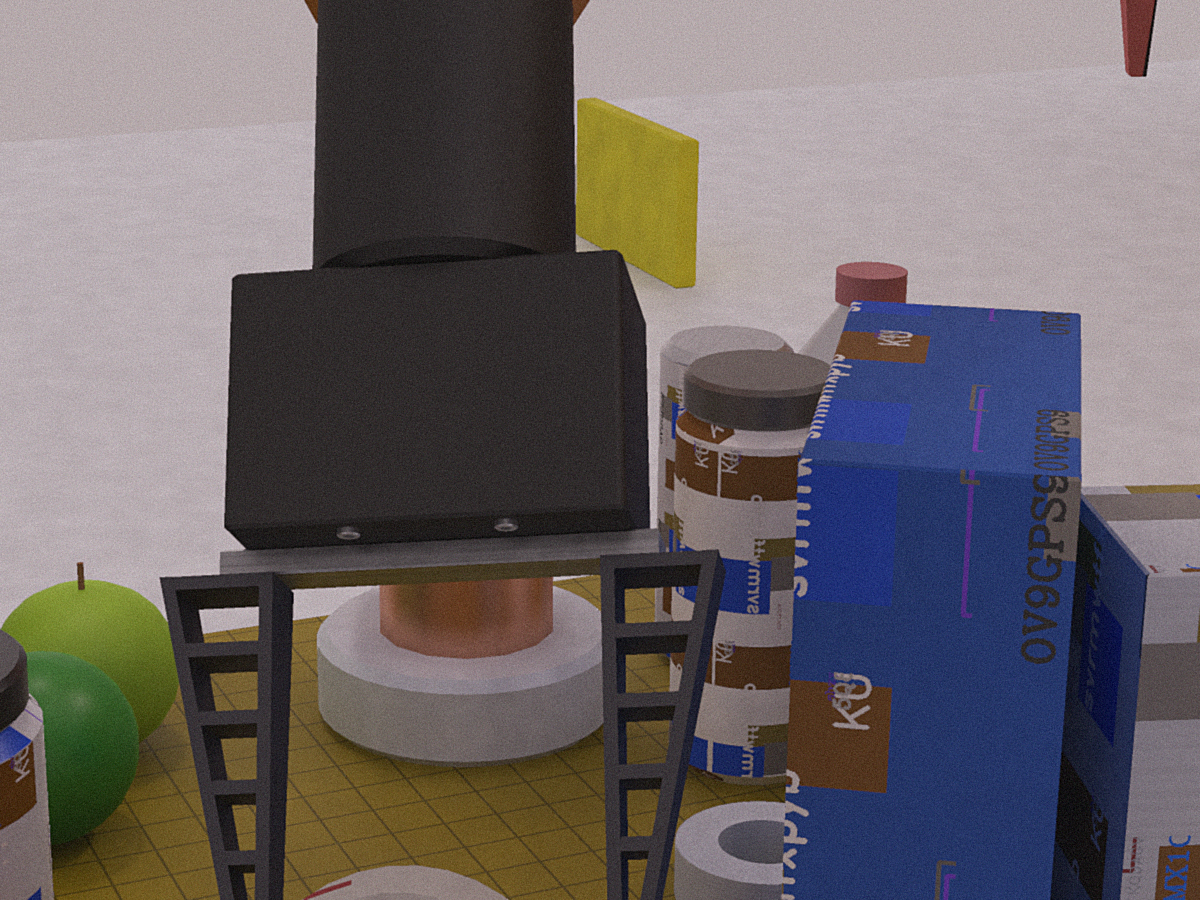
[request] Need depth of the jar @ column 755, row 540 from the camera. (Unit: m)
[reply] about 0.900 m
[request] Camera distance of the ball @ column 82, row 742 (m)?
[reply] about 0.853 m
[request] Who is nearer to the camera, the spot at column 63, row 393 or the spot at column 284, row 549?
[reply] the spot at column 284, row 549
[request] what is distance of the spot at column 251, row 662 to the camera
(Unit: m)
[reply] about 0.556 m
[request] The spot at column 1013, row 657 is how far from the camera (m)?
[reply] about 0.610 m
